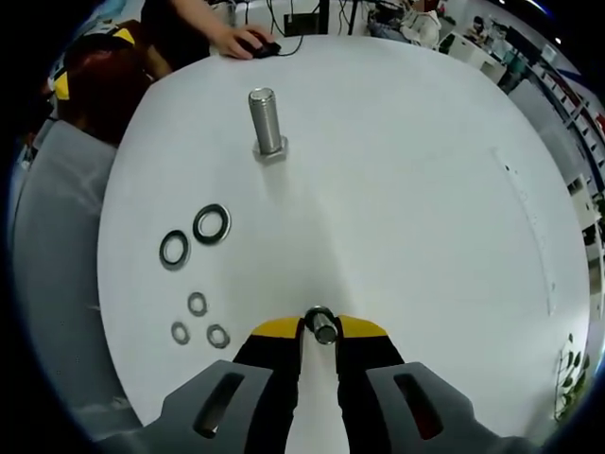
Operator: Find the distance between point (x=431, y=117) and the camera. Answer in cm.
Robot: 20.7
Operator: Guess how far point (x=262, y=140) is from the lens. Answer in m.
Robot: 0.153
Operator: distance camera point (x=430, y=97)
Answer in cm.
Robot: 22.9
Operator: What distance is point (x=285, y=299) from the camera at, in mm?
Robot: 134
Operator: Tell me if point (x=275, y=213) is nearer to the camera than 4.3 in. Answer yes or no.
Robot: No.
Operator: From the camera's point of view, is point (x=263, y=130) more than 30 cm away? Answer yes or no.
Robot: No.
